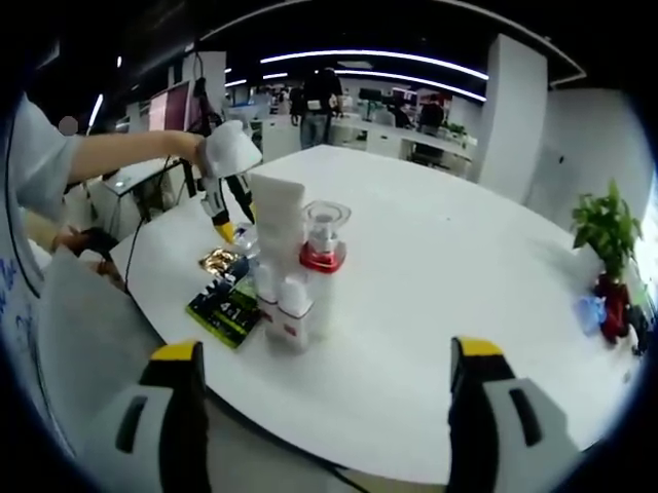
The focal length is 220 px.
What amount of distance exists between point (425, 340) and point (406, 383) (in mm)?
69

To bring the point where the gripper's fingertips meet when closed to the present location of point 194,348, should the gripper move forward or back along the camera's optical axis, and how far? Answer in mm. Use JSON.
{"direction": "back", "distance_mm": 42}

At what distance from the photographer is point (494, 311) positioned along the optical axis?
0.920ft

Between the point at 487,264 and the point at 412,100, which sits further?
the point at 412,100

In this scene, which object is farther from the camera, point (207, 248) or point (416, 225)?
point (416, 225)

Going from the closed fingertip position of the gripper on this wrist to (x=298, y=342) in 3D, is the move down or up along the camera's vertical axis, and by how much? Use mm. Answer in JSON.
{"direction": "down", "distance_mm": 50}

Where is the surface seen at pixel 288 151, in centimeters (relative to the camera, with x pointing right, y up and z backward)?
(-53.8, 129.8, -274.9)

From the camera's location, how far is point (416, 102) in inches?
138.42

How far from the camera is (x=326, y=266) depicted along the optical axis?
18.0cm

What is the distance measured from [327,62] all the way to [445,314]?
17.938 ft

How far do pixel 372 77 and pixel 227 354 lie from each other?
5.54 meters

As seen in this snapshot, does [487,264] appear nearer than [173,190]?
Yes

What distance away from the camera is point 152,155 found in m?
0.23

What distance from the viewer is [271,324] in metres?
0.22

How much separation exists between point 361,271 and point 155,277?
37.3cm

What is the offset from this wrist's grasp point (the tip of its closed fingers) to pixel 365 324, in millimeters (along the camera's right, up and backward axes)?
(39, -49, -144)

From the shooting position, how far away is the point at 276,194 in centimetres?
17.6

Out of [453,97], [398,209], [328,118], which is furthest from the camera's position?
[453,97]

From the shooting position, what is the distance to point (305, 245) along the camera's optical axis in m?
0.19

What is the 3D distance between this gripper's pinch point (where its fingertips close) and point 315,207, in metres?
0.10

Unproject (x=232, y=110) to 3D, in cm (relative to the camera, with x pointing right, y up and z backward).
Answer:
(-151.4, 216.8, -272.6)

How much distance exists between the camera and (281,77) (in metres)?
3.86

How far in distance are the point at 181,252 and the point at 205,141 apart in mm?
233

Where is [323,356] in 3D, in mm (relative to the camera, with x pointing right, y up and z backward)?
(-5, -132, -232)

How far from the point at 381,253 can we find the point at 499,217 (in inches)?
22.32

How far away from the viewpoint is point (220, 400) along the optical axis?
0.565 feet

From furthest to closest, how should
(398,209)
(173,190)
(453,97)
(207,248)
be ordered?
1. (453,97)
2. (173,190)
3. (398,209)
4. (207,248)
